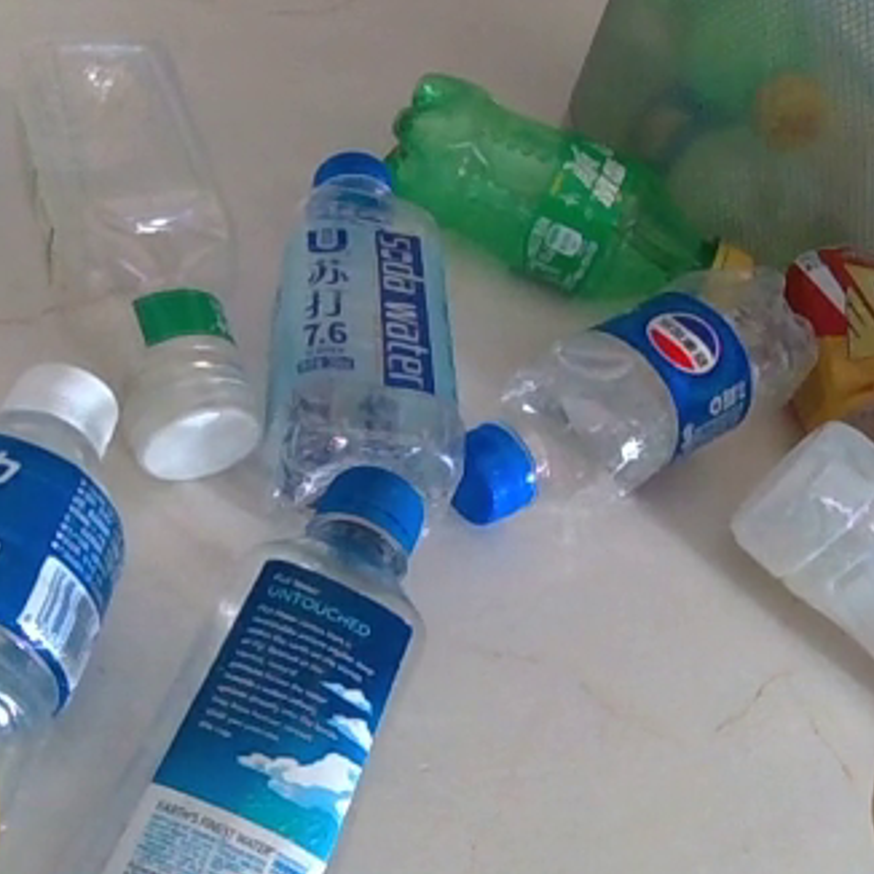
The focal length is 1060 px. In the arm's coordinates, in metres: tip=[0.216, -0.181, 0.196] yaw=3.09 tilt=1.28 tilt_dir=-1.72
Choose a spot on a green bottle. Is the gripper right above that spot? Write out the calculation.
Green bottle: at (583, 218)
Going straight down, the gripper lands: below the image
Gap right in the image: about 0.108 m
Gap up in the image: about 0.304 m
Image right, in the arm's axes = (cos(yaw), sin(yaw)) = (cos(3.09), sin(3.09)) = (-0.999, 0.052)
Image up, in the arm's axes = (-sin(yaw), cos(yaw)) = (-0.052, -0.999)
Move = gap right * image right + gap up * image up = 0.108 * (-0.999, 0.052) + 0.304 * (-0.052, -0.999) = (-0.124, -0.298) m
Goal = tip + move = (0.216, -0.181) + (-0.124, -0.298) = (0.092, -0.479) m
Length of the move = sqrt((-0.124)^2 + (-0.298)^2) = 0.323 m
Lined up (within 0.02 m)? 0.323 >= 0.02, so no
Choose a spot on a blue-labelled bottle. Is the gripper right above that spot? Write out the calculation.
Blue-labelled bottle: at (363, 352)
Going straight down, the gripper lands: below the image
Gap right in the image: about 0.020 m
Gap up in the image: about 0.189 m
Image right, in the arm's axes = (cos(yaw), sin(yaw)) = (cos(3.09), sin(3.09)) = (-0.999, 0.052)
Image up, in the arm's axes = (-sin(yaw), cos(yaw)) = (-0.052, -0.999)
Move = gap right * image right + gap up * image up = 0.020 * (-0.999, 0.052) + 0.189 * (-0.052, -0.999) = (-0.030, -0.188) m
Goal = tip + move = (0.216, -0.181) + (-0.030, -0.188) = (0.186, -0.369) m
Length of the move = sqrt((-0.030)^2 + (-0.188)^2) = 0.190 m
Lined up (within 0.02 m)? 0.190 >= 0.02, so no
